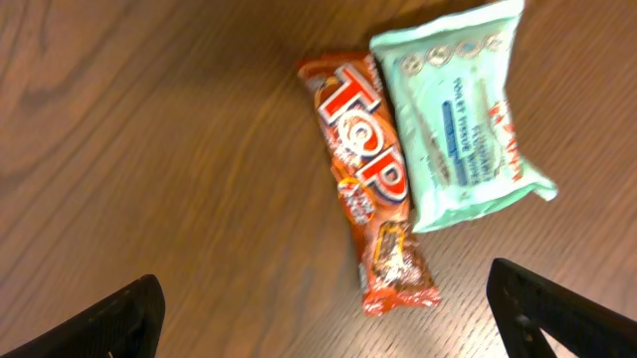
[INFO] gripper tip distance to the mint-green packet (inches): 6.4
